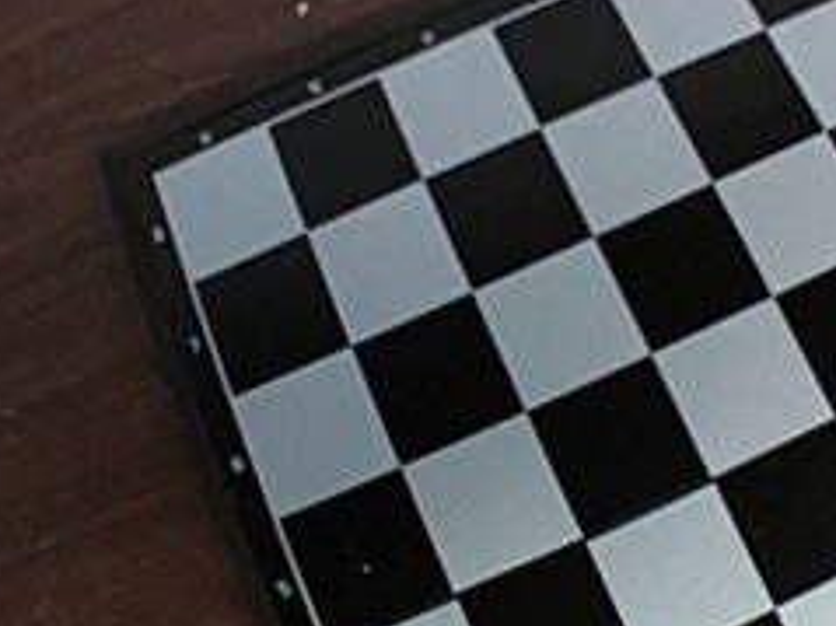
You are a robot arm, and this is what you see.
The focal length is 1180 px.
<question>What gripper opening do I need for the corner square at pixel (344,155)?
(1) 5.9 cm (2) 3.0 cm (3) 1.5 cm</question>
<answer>(2) 3.0 cm</answer>
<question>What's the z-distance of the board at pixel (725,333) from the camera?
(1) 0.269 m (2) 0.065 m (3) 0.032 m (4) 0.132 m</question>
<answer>(1) 0.269 m</answer>
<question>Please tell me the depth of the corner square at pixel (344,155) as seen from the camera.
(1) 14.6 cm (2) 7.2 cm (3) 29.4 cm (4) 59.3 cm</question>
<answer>(3) 29.4 cm</answer>
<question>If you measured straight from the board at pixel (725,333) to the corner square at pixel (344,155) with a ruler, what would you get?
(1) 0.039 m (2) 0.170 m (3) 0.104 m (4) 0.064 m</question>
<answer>(3) 0.104 m</answer>
